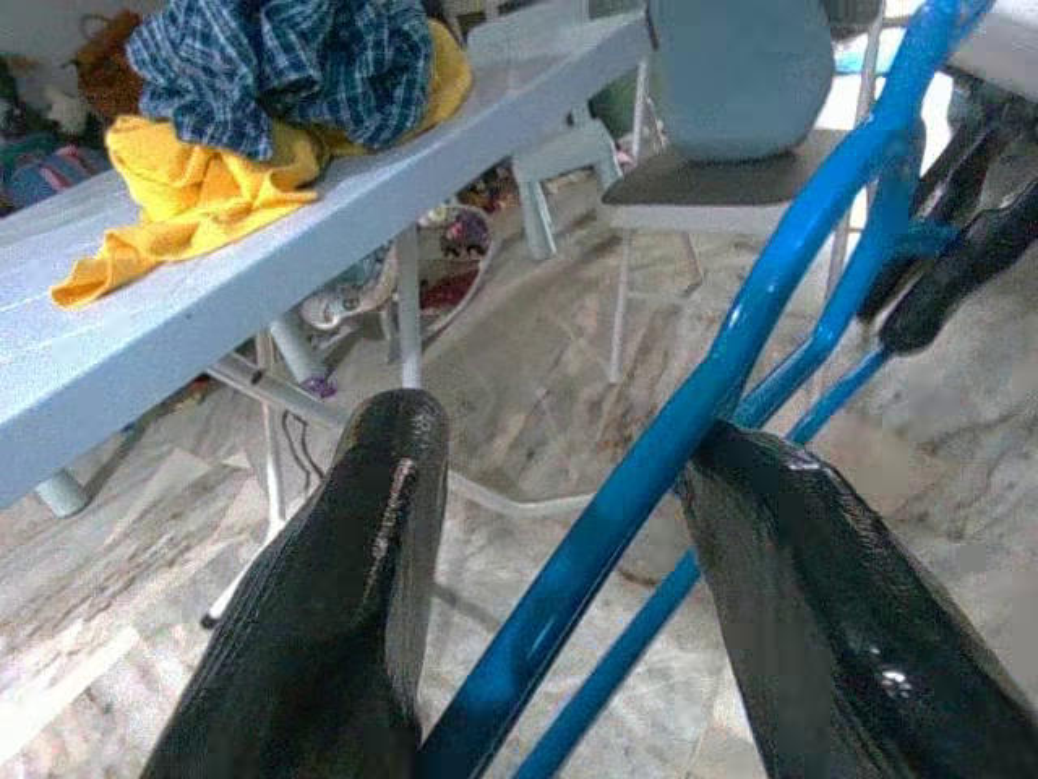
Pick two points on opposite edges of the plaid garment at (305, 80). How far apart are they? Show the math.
Actual size ≈ 23.3 cm
Edges: (145, 80), (428, 80)
Size in pixels = 428 - 145 = 283 px
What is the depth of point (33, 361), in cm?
40.0
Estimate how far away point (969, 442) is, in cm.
102.8
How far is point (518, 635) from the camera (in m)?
0.075
